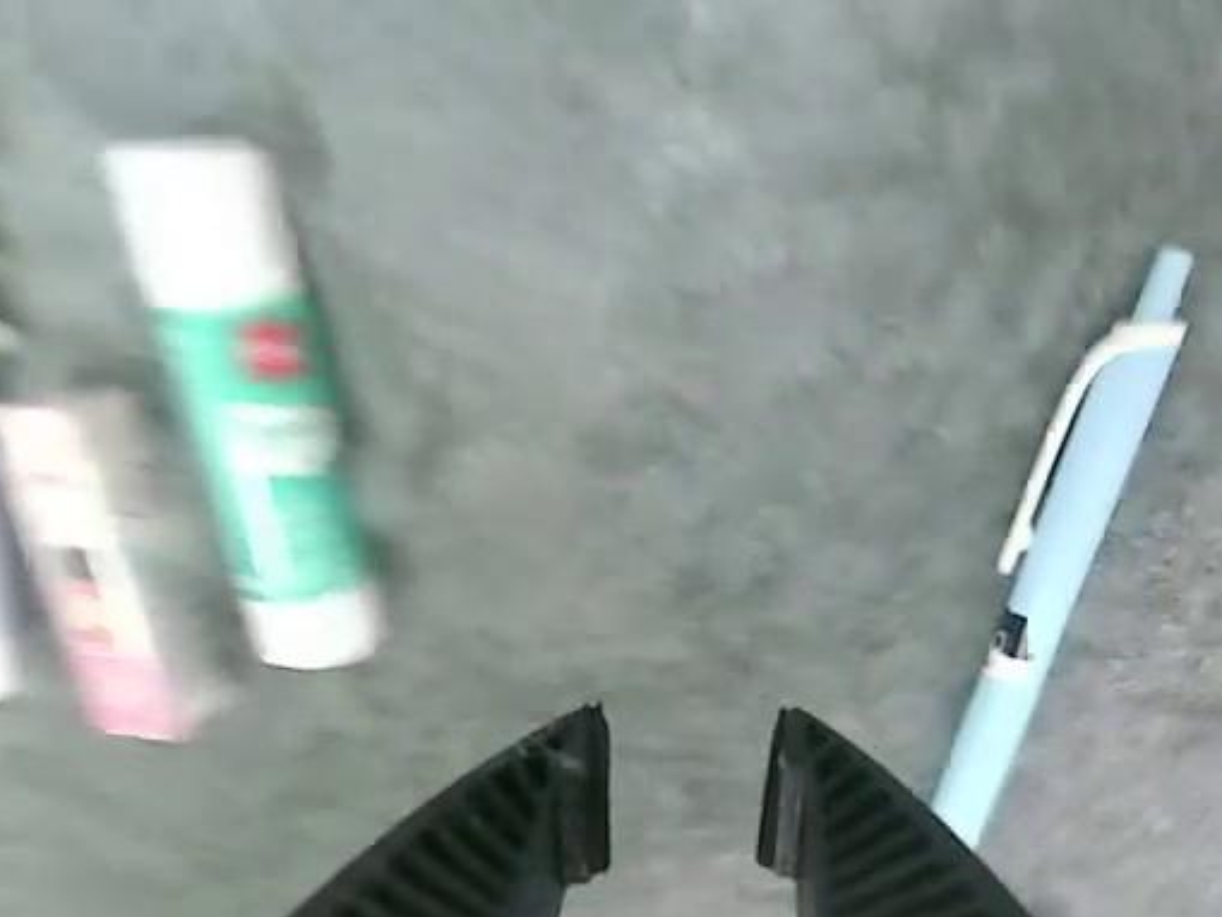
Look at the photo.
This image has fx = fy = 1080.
The glue stick measures 2.5 cm across.
The span of the glue stick along its longest direction is 8.6 cm.
From the glue stick at (238, 397) to the light blue pen at (1055, 553) it is 13.9 cm.
